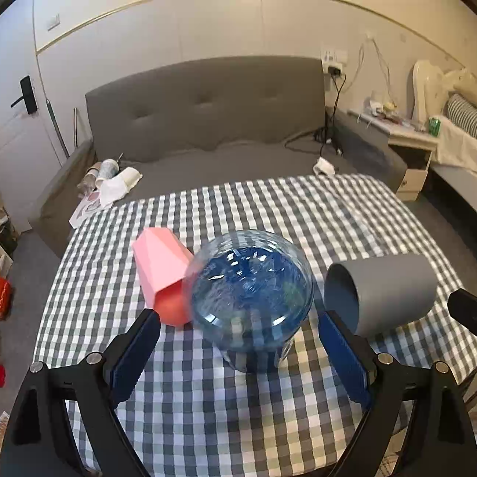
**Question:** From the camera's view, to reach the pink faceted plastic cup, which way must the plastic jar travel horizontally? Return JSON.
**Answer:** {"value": "left"}

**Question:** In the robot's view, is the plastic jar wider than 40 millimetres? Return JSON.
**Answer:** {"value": true}

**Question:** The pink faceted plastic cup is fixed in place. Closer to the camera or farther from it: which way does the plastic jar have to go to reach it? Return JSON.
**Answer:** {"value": "farther"}

